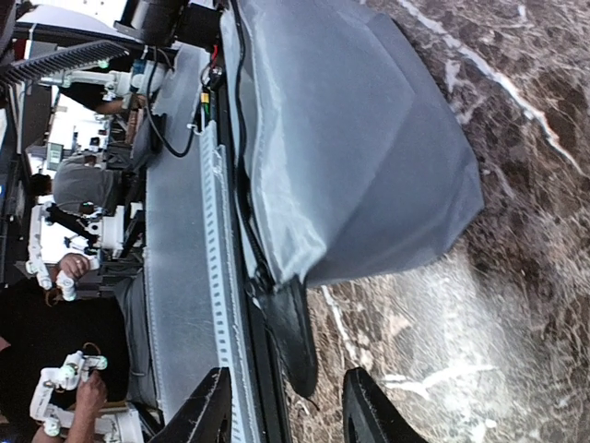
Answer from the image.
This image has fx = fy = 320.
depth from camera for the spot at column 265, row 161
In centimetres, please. 10.2 cm
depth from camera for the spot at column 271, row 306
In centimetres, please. 9.6 cm
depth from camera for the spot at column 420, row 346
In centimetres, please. 15.3 cm
